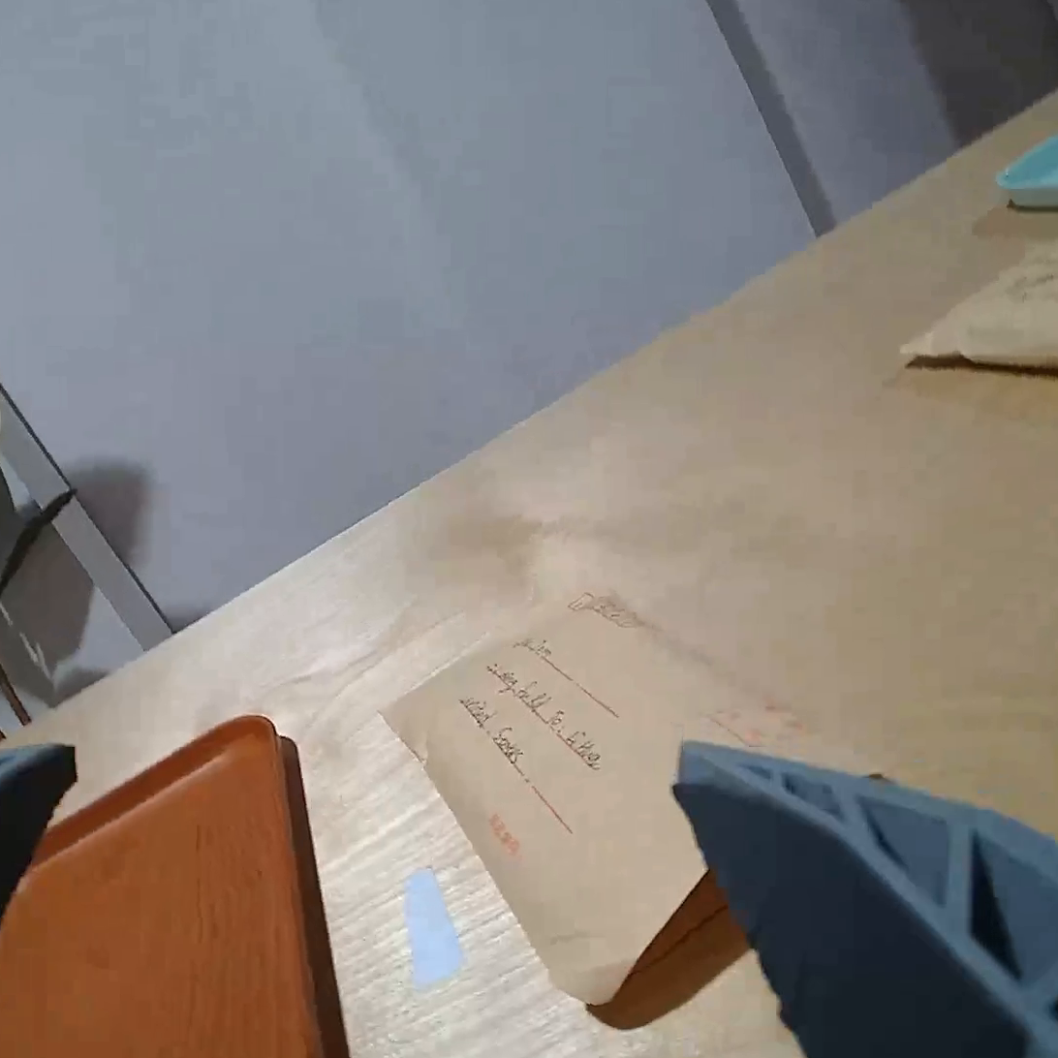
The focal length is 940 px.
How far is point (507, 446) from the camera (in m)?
0.573
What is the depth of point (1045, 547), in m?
0.252
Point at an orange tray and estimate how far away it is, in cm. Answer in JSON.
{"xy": [130, 1050], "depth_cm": 27.2}
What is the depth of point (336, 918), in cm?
28.4
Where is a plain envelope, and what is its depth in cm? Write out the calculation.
Position in the image: (576, 772)
Endpoints: (484, 863), (749, 694)
Span in the image = √((749 − 484)² + (863 − 694)²) = 314 px
Actual span ≈ 8.2 cm
Depth = focal length × actual span / span in the image = 940 × 8.2 / 314 = 24.5 cm
